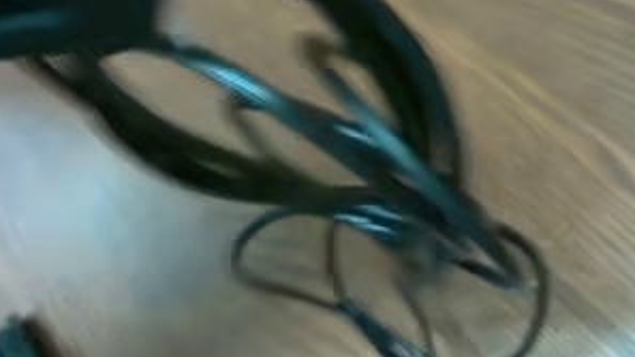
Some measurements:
I'm trying to figure out if pixel [589, 332] or pixel [131, 315] is closer to the camera. Which?
=> pixel [589, 332]
which is deeper pixel [210, 317] or pixel [591, 204]
=> pixel [210, 317]
What is the depth value of pixel [105, 276]?
=> roughly 54.7 cm
What's the distance between pixel [105, 276] and pixel [210, 317]?
=> roughly 11.3 cm
Tell which is farther away: pixel [20, 343] or pixel [452, 334].
=> pixel [20, 343]
How far would I have to move to get from pixel [20, 343] to pixel [452, 334] in a straight line?
=> roughly 34.7 cm
